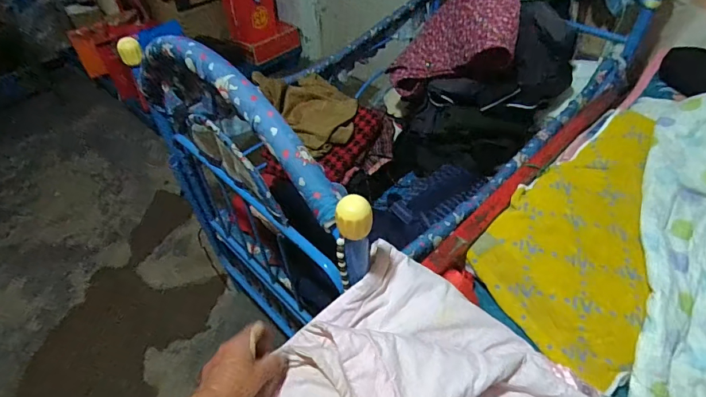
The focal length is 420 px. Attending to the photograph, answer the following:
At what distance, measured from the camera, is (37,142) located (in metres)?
2.201

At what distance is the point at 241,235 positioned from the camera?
110.2 cm

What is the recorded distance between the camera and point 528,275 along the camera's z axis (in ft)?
2.169

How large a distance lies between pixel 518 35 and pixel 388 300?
28.57 inches

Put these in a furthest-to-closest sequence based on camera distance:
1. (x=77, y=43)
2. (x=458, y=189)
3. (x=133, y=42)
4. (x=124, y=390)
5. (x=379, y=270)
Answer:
(x=77, y=43), (x=124, y=390), (x=458, y=189), (x=133, y=42), (x=379, y=270)

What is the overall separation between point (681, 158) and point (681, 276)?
9.59 inches

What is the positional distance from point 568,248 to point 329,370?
44.2 centimetres

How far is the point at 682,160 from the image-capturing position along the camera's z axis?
782mm

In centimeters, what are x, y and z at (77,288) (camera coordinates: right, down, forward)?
(-97.6, 31.8, 149.3)

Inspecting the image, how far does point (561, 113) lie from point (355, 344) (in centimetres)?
80.0

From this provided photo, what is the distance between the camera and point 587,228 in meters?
0.710

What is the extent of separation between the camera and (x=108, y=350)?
1.371 m

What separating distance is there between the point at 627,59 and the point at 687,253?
672 mm

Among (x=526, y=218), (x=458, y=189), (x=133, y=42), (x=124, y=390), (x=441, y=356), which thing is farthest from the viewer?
(x=124, y=390)

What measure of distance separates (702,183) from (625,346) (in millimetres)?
355

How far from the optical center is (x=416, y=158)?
1281mm

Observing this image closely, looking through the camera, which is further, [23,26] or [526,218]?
[23,26]

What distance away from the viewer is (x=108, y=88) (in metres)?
2.253

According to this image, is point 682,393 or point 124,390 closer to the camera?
point 682,393

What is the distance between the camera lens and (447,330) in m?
0.582

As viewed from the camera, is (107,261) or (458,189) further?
(107,261)

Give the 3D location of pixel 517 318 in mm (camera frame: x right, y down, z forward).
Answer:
(256, 187, 656)

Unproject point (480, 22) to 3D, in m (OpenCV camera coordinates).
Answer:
(0.291, -0.402, 0.959)
